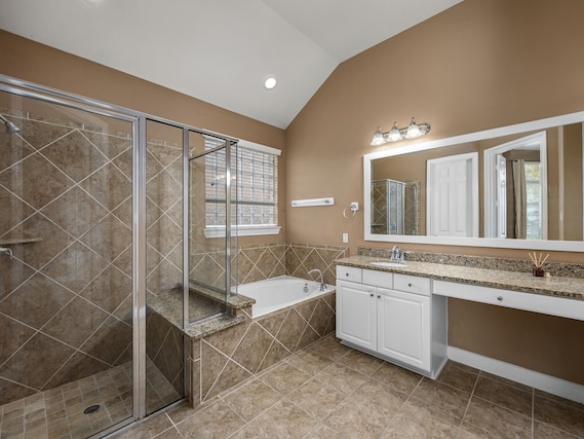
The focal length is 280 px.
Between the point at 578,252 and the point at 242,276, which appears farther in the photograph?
the point at 242,276

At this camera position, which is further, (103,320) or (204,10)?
(204,10)

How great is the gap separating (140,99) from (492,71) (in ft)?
9.73

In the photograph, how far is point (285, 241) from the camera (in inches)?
151

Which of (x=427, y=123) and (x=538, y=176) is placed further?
(x=427, y=123)

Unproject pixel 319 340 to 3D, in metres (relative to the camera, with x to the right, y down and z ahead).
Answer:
(0.28, 1.21, 2.79)

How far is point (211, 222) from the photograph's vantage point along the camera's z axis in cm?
223

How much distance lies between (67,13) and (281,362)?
10.1 ft

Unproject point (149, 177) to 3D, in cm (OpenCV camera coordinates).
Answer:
(-98, -29, 193)

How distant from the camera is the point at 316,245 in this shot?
136 inches

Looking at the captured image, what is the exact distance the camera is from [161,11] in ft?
7.13

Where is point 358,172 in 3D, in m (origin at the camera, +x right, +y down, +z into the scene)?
(0.74, -0.52, 3.08)

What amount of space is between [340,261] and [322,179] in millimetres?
1182

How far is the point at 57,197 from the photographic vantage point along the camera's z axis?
6.13 ft

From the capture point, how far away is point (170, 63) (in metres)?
2.52

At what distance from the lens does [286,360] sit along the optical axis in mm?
2422

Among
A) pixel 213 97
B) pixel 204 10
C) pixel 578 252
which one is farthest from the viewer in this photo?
pixel 213 97

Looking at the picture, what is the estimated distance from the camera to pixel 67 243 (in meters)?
1.88

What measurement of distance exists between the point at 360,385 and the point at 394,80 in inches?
107

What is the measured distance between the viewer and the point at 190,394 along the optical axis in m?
1.88

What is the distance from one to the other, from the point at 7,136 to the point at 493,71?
10.7 ft

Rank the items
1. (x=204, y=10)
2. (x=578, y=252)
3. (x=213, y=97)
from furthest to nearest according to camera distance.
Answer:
(x=213, y=97), (x=204, y=10), (x=578, y=252)

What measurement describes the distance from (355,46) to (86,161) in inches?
107
